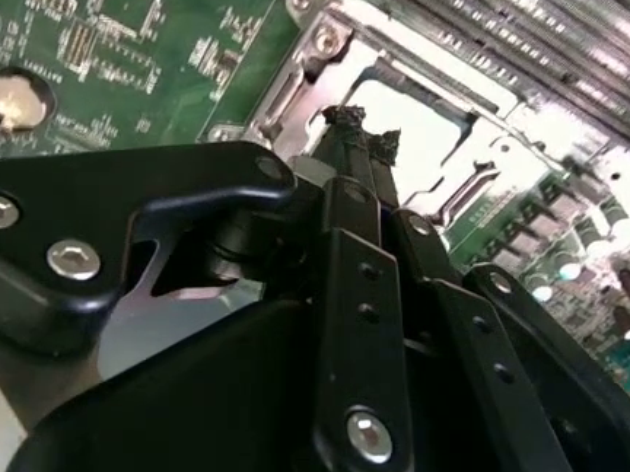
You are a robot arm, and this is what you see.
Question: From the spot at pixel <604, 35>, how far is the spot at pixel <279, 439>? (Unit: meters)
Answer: 0.160 m.

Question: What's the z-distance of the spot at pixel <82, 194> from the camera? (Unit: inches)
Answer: 3.3 in.

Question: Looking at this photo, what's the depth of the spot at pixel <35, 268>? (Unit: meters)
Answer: 0.069 m.

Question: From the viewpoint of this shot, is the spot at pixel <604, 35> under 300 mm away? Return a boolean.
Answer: True

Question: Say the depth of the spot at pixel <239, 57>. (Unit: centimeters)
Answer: 18.2 cm.

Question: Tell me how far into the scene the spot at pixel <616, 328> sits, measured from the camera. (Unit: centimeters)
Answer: 25.4 cm.

